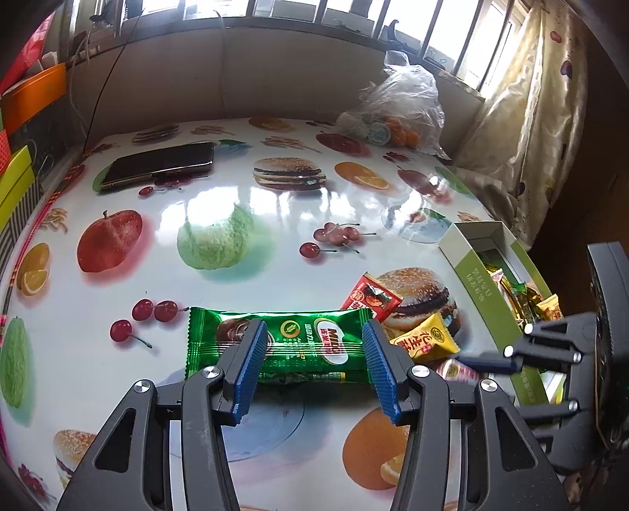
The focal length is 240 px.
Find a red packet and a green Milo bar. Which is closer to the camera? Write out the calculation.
Red packet: at (371, 298), depth ≈ 17.9 cm
Green Milo bar: at (299, 346), depth ≈ 14.3 cm
Depths: 14.3 < 17.9
Closer: green Milo bar
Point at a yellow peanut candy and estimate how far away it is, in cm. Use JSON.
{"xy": [425, 341], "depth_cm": 15.7}
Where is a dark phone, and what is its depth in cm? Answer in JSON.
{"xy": [157, 164], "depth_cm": 24.5}
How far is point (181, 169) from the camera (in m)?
0.25
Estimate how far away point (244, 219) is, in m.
0.22
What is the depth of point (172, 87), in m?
0.31
